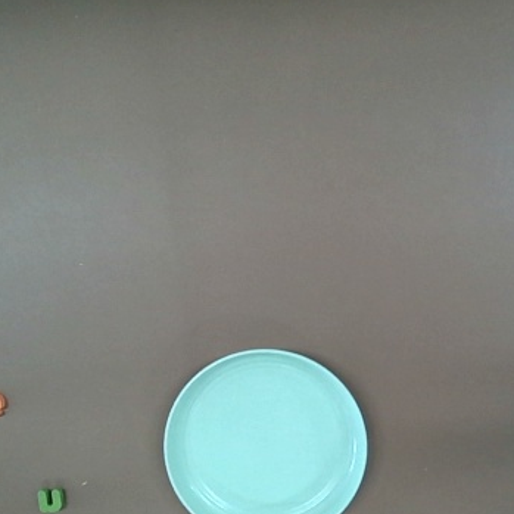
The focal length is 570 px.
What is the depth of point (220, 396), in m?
0.56
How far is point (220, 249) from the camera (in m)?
0.55
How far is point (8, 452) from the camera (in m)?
0.58
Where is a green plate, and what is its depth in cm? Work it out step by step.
Pixel: (264, 445)
Edge pixels: (164, 447), (367, 447)
Size in the image = 367 − 164 = 203 px
Physical size ≈ 19.8 cm
Distance = focal length × physical size ÷ size in the image = 570 × 19.8 ÷ 203 = 55.6 cm
